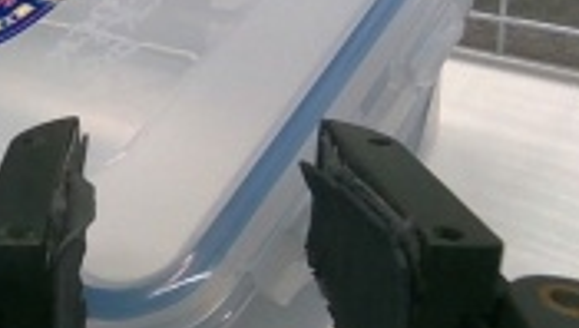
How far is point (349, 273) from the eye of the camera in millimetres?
100

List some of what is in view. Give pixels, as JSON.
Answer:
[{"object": "box", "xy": [100, 41]}]

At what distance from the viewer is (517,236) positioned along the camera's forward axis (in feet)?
1.392

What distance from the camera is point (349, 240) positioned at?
0.332ft

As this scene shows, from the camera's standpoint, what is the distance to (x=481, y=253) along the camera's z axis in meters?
0.078

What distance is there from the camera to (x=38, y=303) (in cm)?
7.4

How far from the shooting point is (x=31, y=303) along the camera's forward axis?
74 millimetres

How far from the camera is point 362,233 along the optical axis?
0.317 ft
